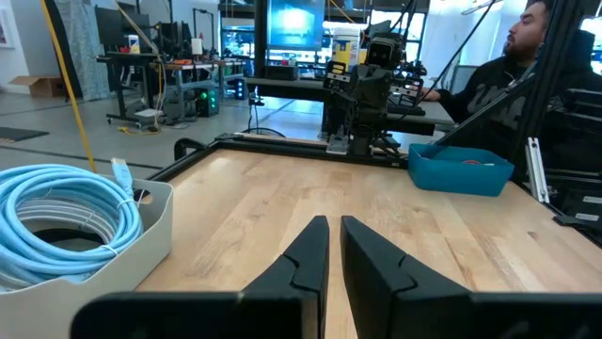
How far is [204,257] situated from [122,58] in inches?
177.57

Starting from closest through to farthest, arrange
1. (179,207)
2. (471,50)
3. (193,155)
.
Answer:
(179,207) < (193,155) < (471,50)

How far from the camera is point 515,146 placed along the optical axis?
683 millimetres

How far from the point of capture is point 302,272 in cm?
6.6

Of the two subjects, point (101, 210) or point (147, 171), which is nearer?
point (101, 210)

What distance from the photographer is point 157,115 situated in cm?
431.4

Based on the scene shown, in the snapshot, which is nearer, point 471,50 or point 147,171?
point 147,171

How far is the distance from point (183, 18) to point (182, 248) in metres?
5.04

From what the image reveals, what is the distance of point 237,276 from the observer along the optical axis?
350mm

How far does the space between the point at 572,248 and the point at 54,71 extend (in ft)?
23.10

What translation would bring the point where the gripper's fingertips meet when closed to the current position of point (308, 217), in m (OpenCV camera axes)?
(-0.003, 0.053, 0.380)

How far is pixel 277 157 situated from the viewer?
2.513 ft

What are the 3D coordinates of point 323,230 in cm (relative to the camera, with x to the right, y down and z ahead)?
(0.6, 1.7, 9.2)

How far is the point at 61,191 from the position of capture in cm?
31.8

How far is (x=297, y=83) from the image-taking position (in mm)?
1195

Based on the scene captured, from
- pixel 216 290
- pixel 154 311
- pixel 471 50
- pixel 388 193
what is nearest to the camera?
pixel 154 311

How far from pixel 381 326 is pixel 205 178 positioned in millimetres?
588

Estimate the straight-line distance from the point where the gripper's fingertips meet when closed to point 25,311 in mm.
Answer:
239

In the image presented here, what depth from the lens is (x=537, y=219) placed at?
52.7 centimetres

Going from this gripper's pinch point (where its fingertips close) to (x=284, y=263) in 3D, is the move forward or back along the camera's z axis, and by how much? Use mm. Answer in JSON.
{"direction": "back", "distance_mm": 39}

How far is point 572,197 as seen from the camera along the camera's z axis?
67.5 centimetres

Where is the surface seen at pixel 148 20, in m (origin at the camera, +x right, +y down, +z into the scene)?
(-2.130, -2.096, 4.138)

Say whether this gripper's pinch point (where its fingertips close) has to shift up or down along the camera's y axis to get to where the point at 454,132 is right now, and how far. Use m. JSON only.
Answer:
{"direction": "up", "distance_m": 0.116}

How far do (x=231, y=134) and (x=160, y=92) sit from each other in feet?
13.73

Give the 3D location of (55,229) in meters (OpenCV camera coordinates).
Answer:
(-0.261, 0.059, 0.317)

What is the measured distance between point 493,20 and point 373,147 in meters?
4.35

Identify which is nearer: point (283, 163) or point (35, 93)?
point (283, 163)
